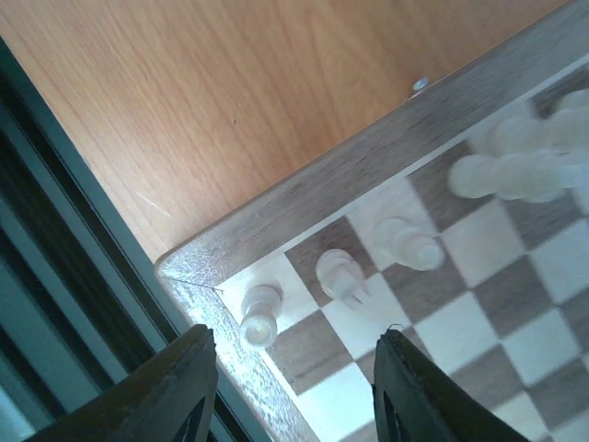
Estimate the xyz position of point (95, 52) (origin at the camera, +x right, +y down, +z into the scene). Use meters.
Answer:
(-0.090, -0.076, 0.161)

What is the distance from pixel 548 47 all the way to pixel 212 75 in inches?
5.74

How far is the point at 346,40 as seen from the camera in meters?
0.167

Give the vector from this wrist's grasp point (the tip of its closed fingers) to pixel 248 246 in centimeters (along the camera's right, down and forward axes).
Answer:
(-2.1, -2.3, 5.8)

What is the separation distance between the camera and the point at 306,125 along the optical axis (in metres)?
0.172

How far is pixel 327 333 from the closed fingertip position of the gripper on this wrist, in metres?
0.068

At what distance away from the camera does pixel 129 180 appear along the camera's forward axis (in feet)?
0.557

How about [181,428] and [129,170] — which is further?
[129,170]

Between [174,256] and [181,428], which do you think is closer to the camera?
[181,428]

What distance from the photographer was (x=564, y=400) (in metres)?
0.172

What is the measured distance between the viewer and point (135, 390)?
0.061 m

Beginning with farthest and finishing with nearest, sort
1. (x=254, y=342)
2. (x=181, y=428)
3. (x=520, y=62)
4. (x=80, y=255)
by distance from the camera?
1. (x=80, y=255)
2. (x=520, y=62)
3. (x=254, y=342)
4. (x=181, y=428)

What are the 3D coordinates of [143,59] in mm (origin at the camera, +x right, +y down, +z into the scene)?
(-69, -73, 163)

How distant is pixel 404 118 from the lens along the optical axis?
0.150m

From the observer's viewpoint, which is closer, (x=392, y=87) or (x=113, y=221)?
(x=392, y=87)

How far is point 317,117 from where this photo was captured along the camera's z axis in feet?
0.563

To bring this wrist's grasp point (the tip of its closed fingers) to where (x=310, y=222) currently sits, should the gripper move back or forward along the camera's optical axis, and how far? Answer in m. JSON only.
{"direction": "forward", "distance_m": 0.058}

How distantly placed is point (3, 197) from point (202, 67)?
11.4cm

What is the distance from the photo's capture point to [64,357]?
18.2 cm

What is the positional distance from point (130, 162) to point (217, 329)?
87 mm

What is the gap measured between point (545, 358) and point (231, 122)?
185 millimetres

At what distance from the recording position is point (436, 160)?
153mm

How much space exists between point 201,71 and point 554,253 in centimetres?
18.1

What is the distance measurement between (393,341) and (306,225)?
76mm

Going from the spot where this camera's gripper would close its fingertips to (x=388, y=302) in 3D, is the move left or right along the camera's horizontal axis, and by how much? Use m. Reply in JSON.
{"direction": "right", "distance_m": 0.041}

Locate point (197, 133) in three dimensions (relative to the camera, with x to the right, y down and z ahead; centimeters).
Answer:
(-4.6, -4.1, 16.9)

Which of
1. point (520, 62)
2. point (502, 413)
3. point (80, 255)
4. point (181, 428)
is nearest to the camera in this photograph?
point (181, 428)
